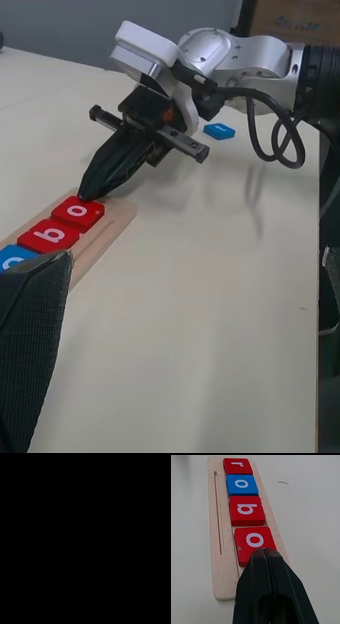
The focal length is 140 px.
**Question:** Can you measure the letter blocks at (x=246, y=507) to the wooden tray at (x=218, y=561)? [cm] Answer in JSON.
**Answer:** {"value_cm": 5.0}

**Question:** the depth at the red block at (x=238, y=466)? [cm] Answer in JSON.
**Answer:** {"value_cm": 15.1}

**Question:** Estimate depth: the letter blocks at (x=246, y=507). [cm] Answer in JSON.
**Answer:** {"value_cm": 11.8}

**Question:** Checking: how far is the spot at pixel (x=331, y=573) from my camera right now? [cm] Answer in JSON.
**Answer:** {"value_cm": 11.7}

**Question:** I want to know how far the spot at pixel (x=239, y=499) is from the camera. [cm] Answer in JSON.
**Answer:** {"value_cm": 12.2}

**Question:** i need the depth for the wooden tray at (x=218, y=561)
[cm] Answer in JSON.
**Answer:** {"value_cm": 9.9}

